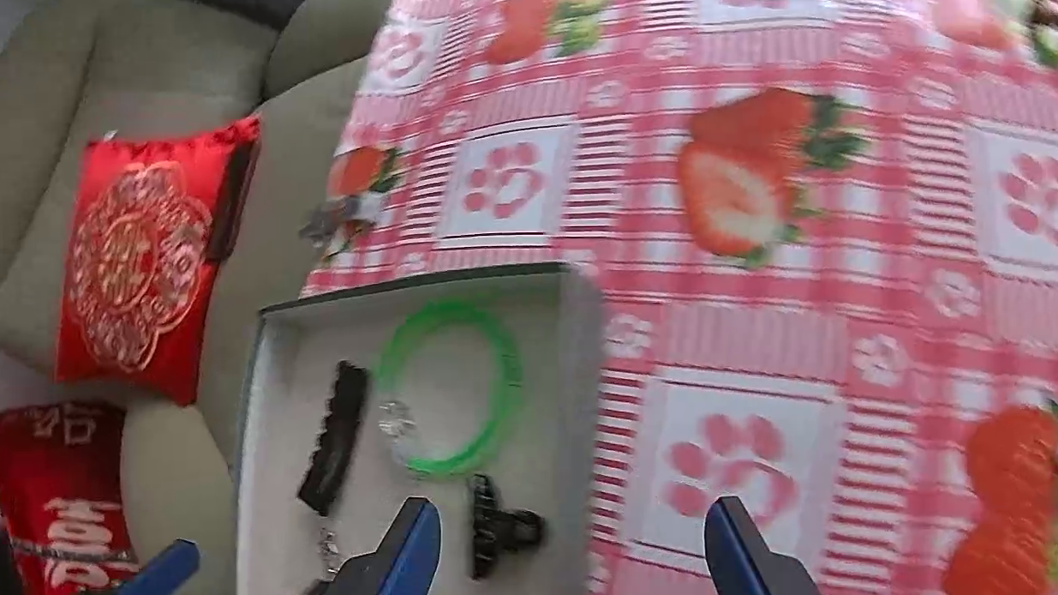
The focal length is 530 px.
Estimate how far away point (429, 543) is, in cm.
10.6
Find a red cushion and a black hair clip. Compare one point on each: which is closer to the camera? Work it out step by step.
Red cushion: pixel (139, 279), depth ≈ 55.3 cm
Black hair clip: pixel (496, 531), depth ≈ 20.2 cm
Comparison: 20.2 < 55.3
Answer: black hair clip
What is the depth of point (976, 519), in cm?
13.8
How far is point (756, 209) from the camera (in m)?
0.19
